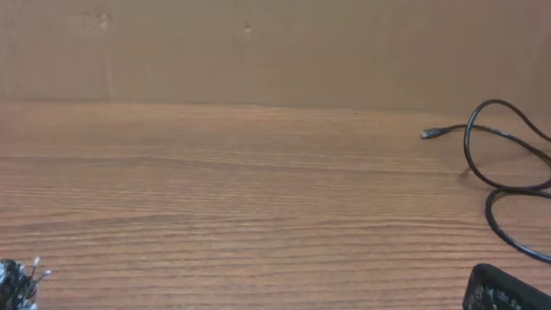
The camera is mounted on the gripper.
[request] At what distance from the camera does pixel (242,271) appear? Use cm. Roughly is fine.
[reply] about 36 cm
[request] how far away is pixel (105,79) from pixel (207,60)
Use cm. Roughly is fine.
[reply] about 15 cm
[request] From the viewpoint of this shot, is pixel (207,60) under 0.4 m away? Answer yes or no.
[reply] no
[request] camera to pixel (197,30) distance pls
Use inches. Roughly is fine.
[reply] about 23 in
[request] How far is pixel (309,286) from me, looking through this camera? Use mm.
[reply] about 347 mm
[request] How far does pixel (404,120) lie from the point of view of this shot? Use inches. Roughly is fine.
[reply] about 25 in
